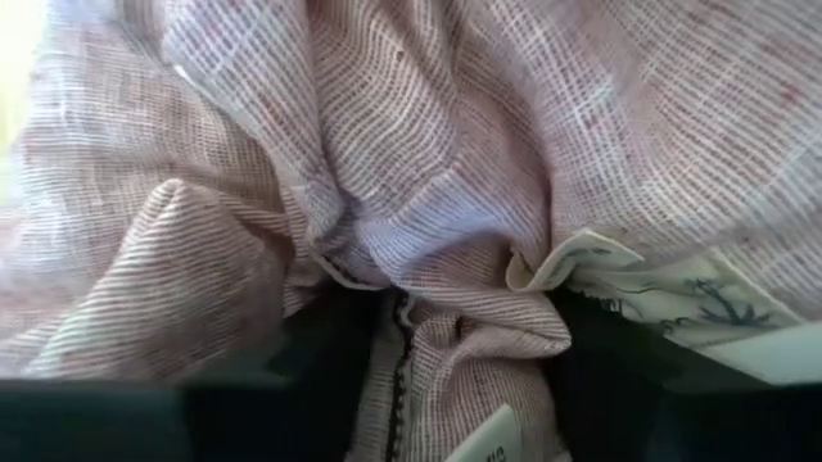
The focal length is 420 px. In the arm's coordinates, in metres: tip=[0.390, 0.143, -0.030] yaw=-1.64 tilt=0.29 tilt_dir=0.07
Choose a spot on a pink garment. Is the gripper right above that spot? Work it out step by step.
Pink garment: at (450, 321)
Where the gripper would land: (451, 303)
Offset right in the image ≈ -0.002 m
Offset up in the image ≈ 0.003 m
Image right, in the arm's axes = (cos(yaw), sin(yaw)) = (cos(-1.64), sin(-1.64)) = (-0.069, -0.998)
Image up, in the arm's axes = (-sin(yaw), cos(yaw)) = (0.998, -0.069)
Move = offset right × image right + offset up × image up = -0.002 × (-0.069, -0.998) + 0.003 × (0.998, -0.069) = (0.003, 0.002) m
Goal = tip + move = (0.390, 0.143) + (0.003, 0.002) = (0.393, 0.145) m
Length of the move = √(0.003² + 0.002²) = 0.004 m
Lined up (within 0.02 m)? 0.004 < 0.02, so yes
